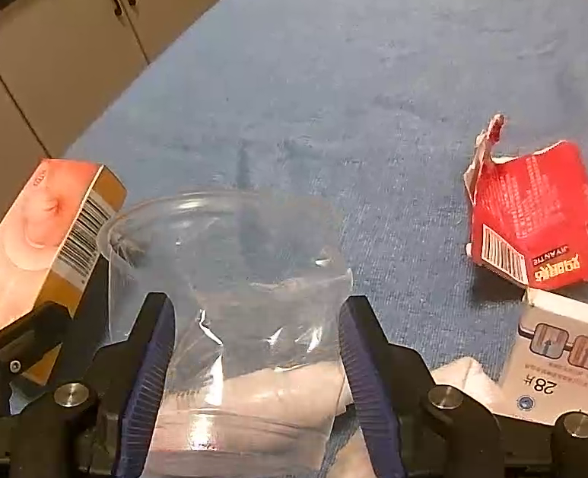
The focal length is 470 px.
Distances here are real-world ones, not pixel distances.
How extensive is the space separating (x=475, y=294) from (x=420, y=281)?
2.5 centimetres

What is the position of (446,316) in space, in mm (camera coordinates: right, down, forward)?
(64, 33, 185)

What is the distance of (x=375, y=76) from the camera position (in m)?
0.302

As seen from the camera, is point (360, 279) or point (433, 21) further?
point (433, 21)

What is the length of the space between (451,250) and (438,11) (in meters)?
0.247

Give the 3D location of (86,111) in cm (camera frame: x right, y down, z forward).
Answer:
(-48.7, -29.3, 98.9)

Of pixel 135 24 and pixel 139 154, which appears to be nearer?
pixel 139 154

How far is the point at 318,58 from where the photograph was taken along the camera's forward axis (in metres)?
0.330

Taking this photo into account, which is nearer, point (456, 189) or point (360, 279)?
point (360, 279)

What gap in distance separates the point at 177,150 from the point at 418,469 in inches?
10.31

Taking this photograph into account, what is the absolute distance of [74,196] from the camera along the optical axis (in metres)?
0.194

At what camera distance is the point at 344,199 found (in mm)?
237

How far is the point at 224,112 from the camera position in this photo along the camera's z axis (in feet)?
1.015

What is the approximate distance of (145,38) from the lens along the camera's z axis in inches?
42.84

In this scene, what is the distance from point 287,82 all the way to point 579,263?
0.750 ft

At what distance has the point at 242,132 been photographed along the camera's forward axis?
11.40 inches

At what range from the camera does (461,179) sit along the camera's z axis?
0.229 meters
